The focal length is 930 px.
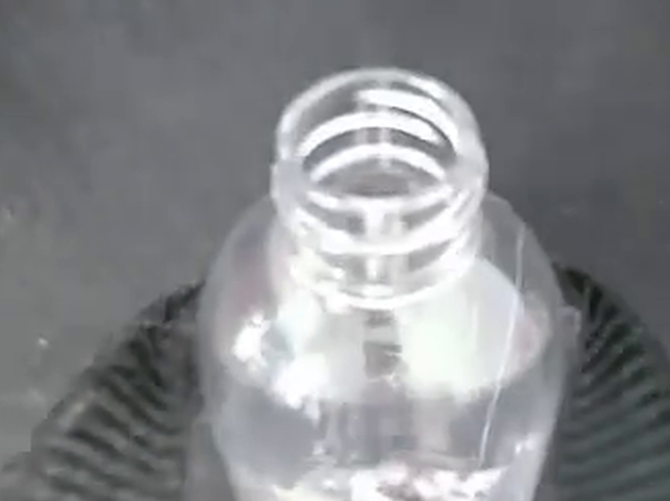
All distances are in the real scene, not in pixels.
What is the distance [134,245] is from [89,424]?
0.250 feet

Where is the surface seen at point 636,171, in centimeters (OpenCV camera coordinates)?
(5.1, -1.3, 15.5)

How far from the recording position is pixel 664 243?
0.527ft

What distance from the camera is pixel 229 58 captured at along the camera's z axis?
0.504 ft

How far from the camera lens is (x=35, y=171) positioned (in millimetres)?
168

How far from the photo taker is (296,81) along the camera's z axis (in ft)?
0.51

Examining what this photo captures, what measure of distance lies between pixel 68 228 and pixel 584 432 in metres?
0.11

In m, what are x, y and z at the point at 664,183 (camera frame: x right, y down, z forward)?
(0.056, -0.011, 0.155)

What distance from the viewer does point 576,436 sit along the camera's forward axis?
101 millimetres

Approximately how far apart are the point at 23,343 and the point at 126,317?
0.072ft

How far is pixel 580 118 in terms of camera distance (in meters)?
0.15

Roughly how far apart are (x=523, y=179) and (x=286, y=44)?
0.152ft

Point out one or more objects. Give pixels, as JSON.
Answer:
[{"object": "clear bottle", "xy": [381, 315]}]

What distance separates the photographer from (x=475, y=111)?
0.15 meters

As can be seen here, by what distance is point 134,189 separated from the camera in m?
0.17
